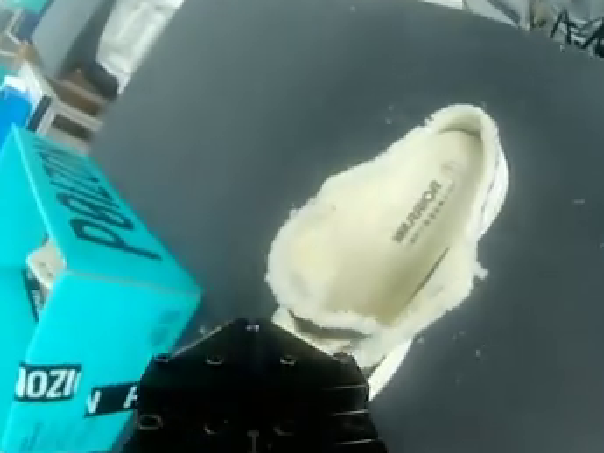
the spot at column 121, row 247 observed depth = 31.7 centimeters
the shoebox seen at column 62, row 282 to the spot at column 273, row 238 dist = 18.6 centimeters
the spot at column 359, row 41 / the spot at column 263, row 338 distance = 33.7 centimeters
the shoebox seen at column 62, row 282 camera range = 22.6 centimeters
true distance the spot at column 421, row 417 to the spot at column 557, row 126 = 23.9 centimeters
